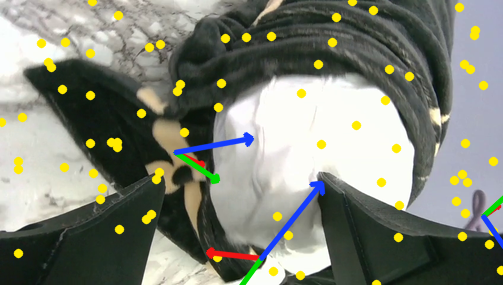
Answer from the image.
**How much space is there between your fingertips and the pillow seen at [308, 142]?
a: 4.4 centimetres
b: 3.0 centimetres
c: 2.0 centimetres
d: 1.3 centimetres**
a

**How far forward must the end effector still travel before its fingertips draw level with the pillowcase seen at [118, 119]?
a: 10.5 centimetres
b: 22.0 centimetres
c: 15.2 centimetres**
a

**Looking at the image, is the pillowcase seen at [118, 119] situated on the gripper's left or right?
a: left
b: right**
a

